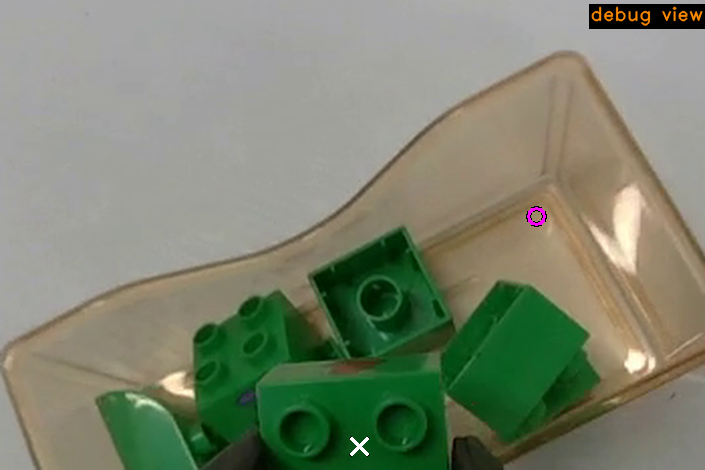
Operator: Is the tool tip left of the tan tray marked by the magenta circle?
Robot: Yep
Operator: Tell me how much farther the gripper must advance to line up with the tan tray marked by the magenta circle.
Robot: 4.2 in
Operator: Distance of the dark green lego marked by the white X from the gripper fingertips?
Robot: 0.6 in
